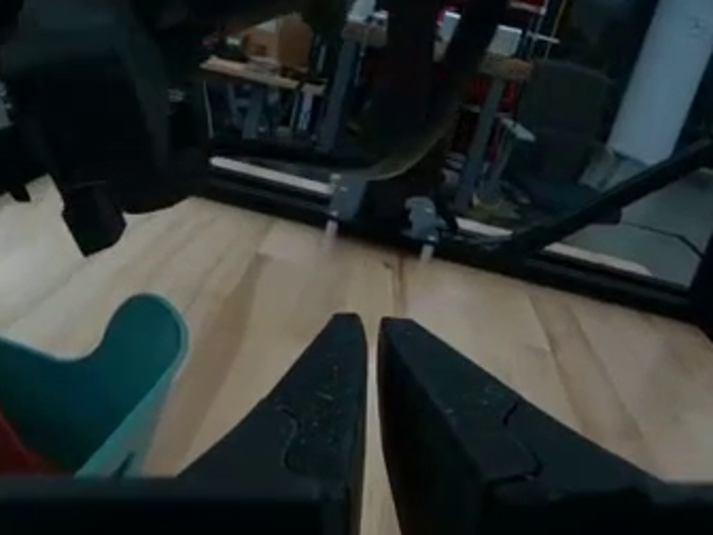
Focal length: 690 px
- the basket at pixel <109, 361>–the point at <552, 412> distance: 343 mm
- estimated 3D distance, the point at <677, 296> to the point at <285, 257>: 447 mm
- the basket at pixel <109, 361> camera range: 295 mm
